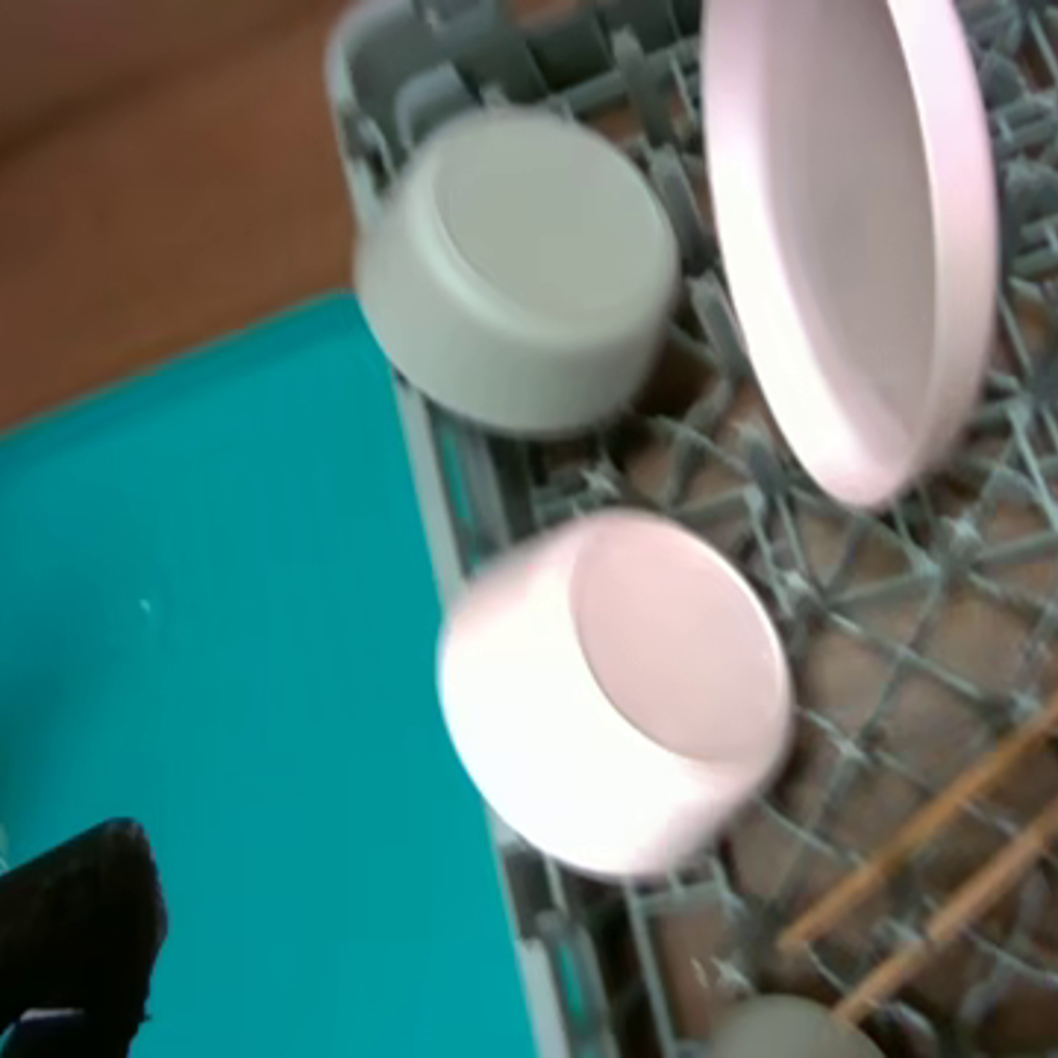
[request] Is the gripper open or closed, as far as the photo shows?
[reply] Can't tell; only one dark fingertip is visible.
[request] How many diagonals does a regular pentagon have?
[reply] Five diagonals.
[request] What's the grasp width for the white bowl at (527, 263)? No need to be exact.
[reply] roughly 4 in
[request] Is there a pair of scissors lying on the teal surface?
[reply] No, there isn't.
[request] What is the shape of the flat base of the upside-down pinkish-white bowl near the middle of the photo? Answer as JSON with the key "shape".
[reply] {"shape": "circle"}
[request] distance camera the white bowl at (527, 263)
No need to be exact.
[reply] roughly 12 in
